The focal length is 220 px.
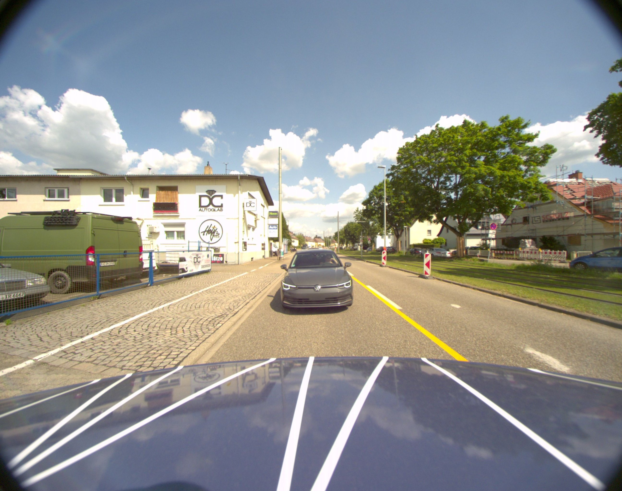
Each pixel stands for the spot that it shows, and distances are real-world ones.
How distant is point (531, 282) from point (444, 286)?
14.6 ft

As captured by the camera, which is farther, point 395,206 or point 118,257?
point 395,206

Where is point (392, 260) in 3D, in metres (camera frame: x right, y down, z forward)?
(8.94, 1.44, 24.31)

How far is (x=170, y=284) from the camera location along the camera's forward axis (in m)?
9.19

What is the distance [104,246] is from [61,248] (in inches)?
37.3

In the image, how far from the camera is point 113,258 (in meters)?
7.43

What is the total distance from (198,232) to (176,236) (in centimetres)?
207

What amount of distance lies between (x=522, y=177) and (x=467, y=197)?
4.97 metres

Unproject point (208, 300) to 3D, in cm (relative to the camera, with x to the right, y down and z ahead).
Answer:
(-317, 160, 670)

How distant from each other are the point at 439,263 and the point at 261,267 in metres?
16.3

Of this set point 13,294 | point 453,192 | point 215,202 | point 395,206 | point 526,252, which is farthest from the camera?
point 395,206

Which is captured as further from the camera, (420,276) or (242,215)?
(242,215)

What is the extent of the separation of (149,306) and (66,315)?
159 cm

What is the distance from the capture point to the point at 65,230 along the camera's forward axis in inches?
259

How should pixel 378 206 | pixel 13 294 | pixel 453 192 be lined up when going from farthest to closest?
1. pixel 378 206
2. pixel 453 192
3. pixel 13 294

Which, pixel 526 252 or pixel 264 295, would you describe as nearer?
pixel 264 295

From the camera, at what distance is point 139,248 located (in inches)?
333

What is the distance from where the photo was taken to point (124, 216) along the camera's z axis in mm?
17911

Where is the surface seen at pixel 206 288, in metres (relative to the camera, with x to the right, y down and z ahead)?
(-4.10, 1.58, 8.50)

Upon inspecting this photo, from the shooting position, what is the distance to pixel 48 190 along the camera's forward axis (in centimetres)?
1806

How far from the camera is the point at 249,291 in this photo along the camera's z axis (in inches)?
318

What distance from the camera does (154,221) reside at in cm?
1791

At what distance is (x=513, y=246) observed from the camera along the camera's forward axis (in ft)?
95.3
